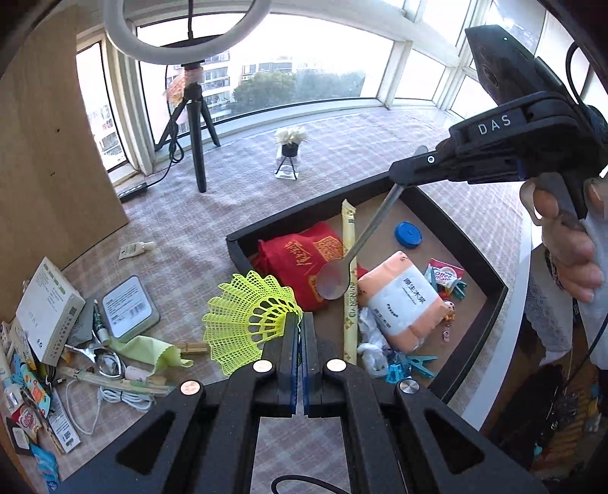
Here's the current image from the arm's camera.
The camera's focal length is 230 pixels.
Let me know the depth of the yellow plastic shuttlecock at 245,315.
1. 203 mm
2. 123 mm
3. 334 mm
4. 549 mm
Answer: 2
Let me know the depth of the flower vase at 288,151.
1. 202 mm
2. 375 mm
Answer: 2
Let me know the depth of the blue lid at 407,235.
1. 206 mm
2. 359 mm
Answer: 2
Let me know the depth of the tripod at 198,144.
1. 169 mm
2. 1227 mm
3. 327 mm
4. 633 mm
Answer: 3
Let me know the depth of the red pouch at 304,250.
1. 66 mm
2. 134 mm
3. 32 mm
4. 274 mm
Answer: 4
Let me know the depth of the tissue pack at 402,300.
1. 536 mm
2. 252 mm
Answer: 2
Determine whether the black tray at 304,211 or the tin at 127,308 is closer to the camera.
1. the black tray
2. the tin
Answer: 2
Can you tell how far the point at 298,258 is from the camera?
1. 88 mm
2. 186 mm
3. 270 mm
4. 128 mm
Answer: 3
